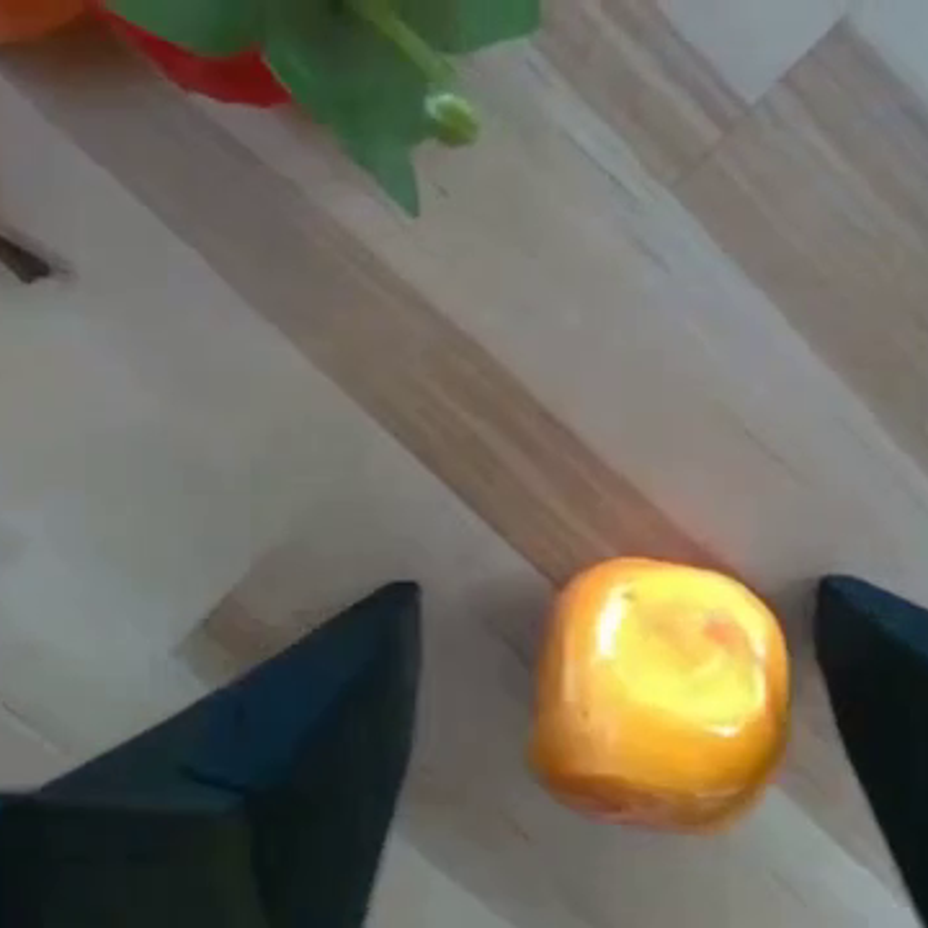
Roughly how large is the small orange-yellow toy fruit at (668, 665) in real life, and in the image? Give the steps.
Physical span: about 2.7 cm
Edge pixels: (642, 823), (685, 569)
Span in pixels = sqrt((685 - 642)^2 + (823 - 569)^2) = 258 px
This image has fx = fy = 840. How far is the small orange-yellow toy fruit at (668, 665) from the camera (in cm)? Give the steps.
Depth = focal length * physical span / span in pixels = 840 * 2.7 / 258 = 8.8 cm
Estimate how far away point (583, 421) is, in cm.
10.2
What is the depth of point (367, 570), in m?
0.107
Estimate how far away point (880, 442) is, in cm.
10.3
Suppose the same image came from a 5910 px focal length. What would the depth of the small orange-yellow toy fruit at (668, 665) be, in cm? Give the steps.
Depth = focal length * physical span / span in pixels = 5910 * 2.7 / 258 = 61.8 cm
